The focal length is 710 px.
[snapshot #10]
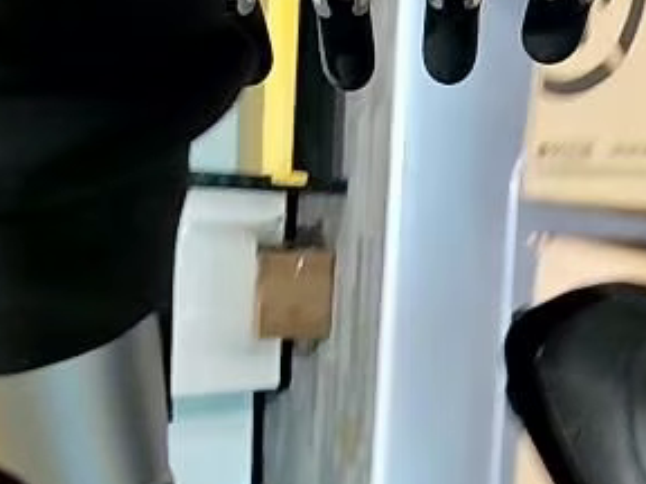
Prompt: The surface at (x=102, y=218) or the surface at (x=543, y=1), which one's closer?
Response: The surface at (x=102, y=218).

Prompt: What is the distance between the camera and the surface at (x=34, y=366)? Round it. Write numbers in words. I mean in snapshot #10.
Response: Seven centimetres.

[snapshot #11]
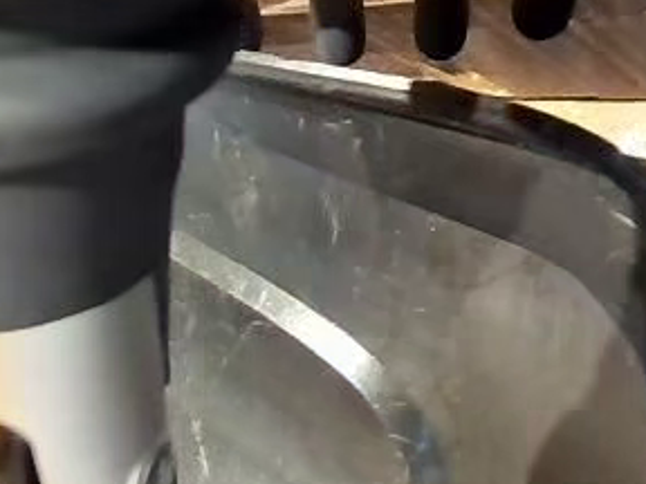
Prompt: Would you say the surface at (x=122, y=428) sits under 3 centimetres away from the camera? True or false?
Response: False.

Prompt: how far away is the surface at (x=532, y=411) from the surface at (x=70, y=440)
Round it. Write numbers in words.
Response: Nine centimetres.

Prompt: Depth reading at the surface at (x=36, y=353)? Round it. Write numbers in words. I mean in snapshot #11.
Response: Seven centimetres.

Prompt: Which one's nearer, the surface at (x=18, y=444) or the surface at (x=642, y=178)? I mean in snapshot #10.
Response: The surface at (x=18, y=444).

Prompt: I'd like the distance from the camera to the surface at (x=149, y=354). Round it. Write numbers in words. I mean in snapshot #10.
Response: Eight centimetres.

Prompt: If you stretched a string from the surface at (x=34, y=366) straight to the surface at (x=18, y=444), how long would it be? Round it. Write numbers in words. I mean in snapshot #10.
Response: One centimetre.

